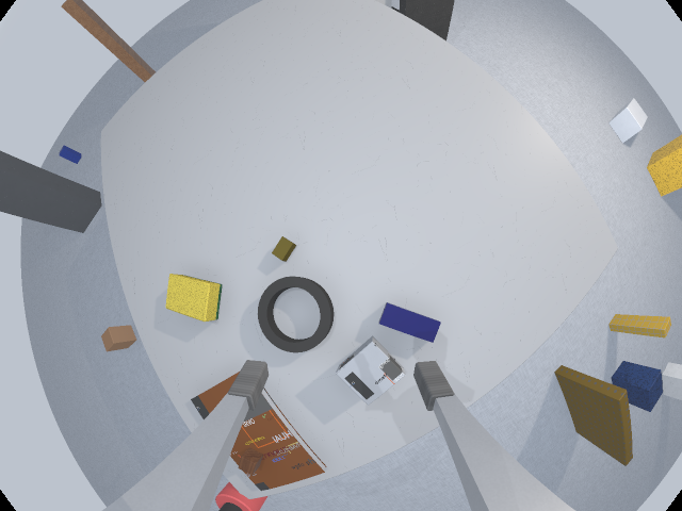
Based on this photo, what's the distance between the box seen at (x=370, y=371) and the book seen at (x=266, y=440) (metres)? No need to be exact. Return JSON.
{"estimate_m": 0.21}
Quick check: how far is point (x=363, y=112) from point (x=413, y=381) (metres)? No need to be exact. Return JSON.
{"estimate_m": 0.43}
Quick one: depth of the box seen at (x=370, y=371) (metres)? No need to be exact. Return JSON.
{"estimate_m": 0.30}
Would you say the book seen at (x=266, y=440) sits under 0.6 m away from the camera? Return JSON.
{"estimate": true}
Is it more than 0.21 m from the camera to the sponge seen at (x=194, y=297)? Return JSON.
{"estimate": true}
